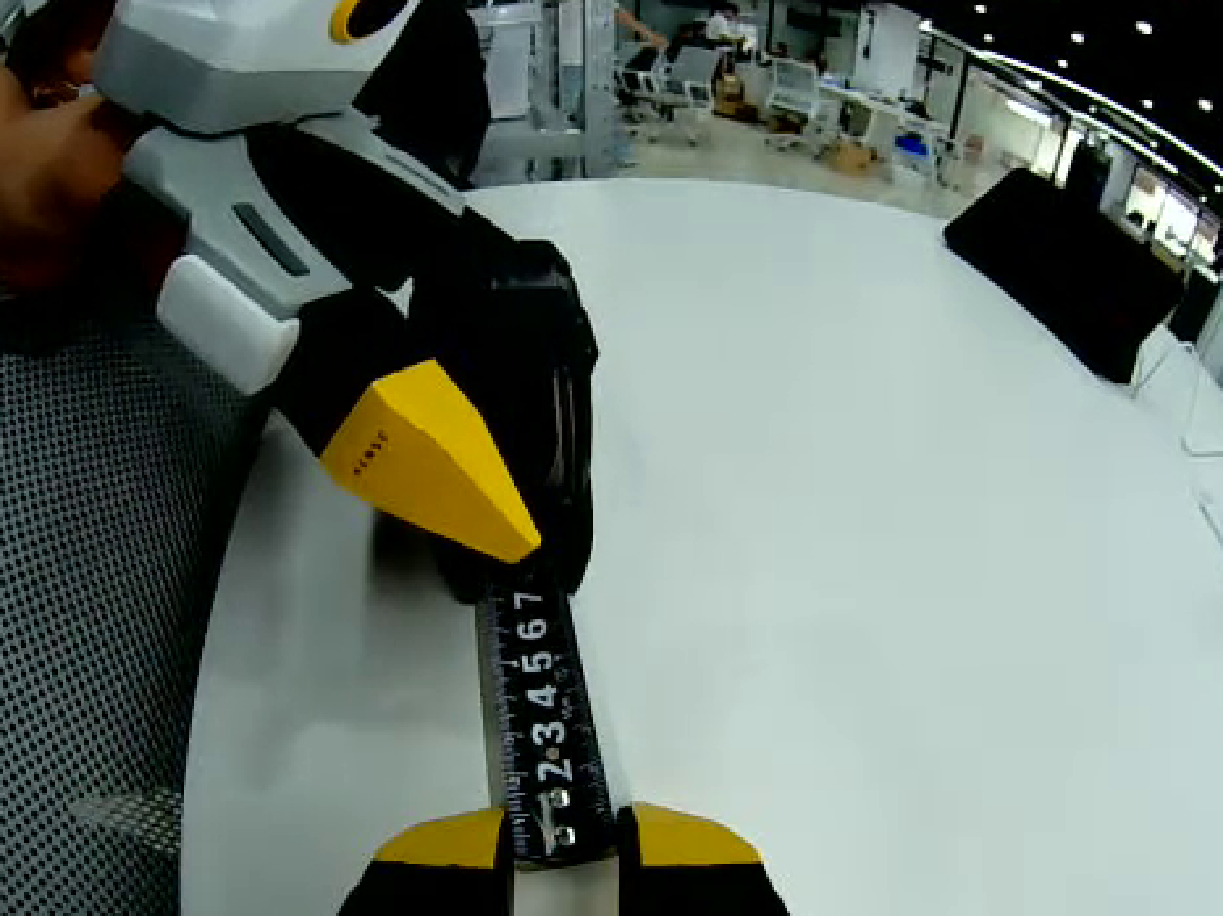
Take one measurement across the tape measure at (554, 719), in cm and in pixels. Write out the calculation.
Real span ≈ 2.3 cm
Opposite edges: (491, 733), (589, 712)
Span in pixels = √((589 - 491)² + (733 - 712)²) = 100 px
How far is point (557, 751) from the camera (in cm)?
11.8
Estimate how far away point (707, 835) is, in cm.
8.8
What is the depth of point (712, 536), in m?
0.18
